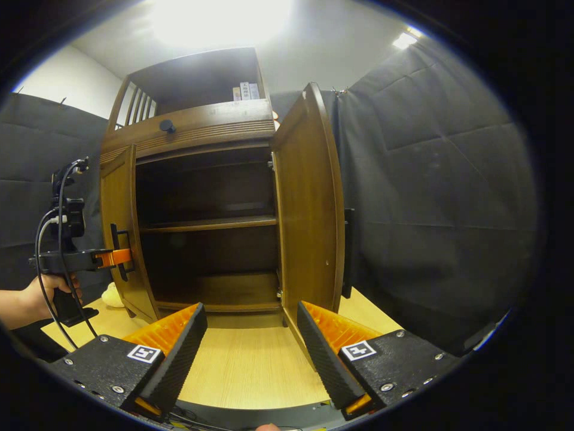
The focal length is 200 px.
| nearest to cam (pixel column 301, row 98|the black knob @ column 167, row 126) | pixel column 301, row 98 |
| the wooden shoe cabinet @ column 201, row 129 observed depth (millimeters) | 423 |
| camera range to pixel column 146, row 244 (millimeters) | 644 |
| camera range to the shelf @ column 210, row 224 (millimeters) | 446 |
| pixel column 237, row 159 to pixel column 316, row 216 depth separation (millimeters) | 338 |
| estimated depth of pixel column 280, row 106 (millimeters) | 1187 |
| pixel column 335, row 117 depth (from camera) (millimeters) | 1153 |
